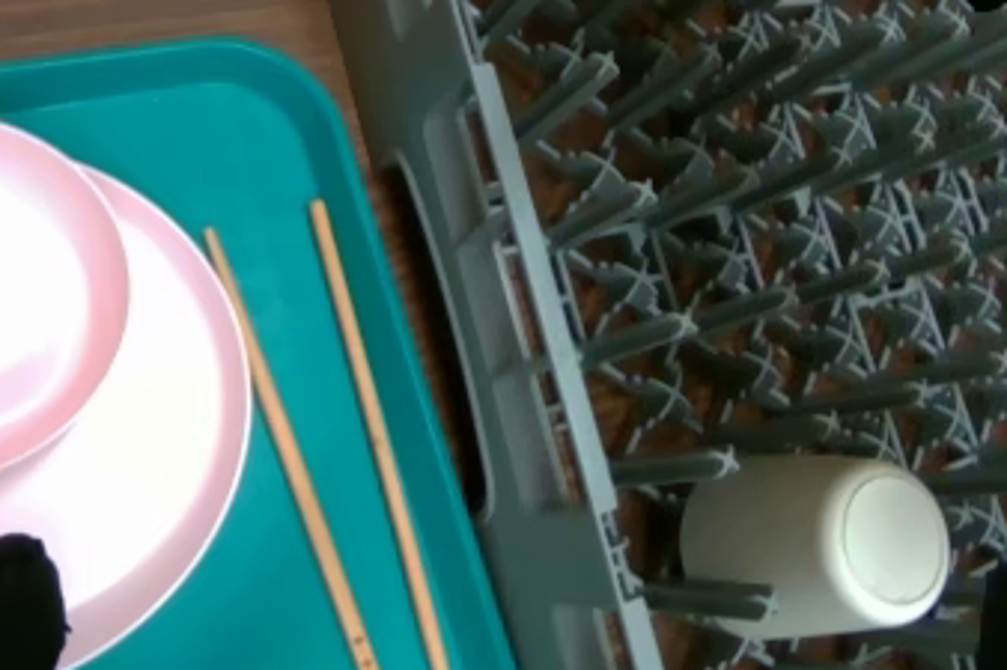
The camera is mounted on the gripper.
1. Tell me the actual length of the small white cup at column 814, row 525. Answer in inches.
4.0 inches
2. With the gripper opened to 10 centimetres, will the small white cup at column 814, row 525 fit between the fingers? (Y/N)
Y
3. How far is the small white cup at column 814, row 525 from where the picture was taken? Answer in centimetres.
34.1 centimetres
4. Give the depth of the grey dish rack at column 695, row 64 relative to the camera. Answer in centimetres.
45.5 centimetres
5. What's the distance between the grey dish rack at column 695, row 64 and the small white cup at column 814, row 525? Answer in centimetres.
21.8 centimetres
